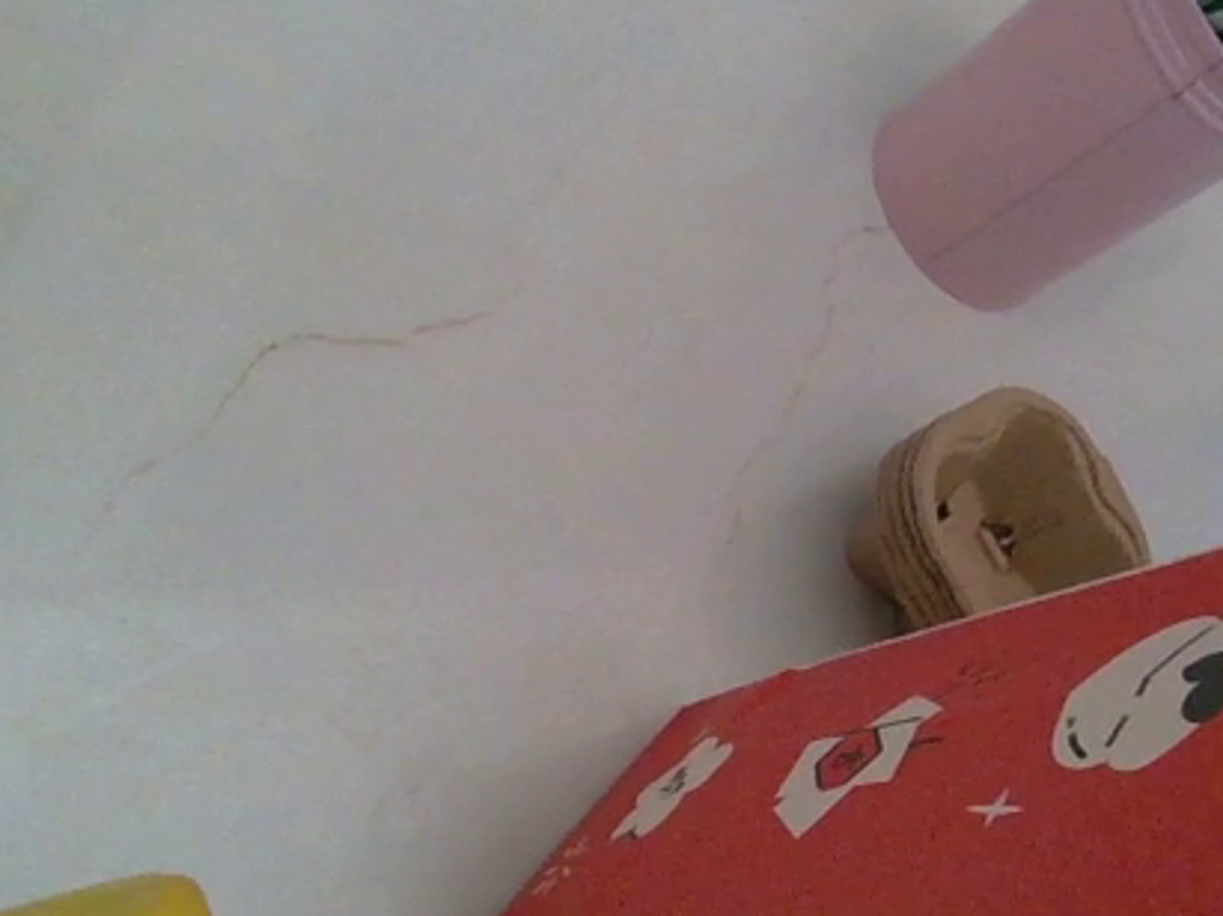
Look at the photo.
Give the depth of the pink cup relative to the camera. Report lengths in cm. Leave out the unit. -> 42.6
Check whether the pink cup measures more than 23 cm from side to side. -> nope
